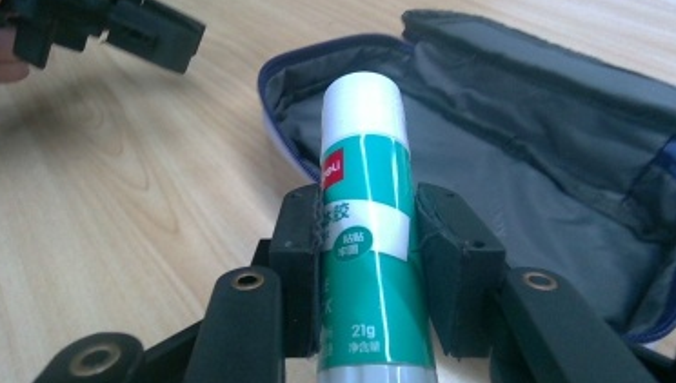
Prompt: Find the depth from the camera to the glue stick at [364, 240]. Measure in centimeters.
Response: 8.6 cm.

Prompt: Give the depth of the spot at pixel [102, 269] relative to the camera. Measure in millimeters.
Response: 187 mm.

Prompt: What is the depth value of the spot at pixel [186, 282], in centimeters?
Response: 18.2 cm.

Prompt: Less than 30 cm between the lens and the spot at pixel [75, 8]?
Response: Yes.

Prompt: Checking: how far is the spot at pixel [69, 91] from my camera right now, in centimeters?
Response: 28.8 cm.

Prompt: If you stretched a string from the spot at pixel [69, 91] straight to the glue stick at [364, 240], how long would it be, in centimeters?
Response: 29.9 cm.

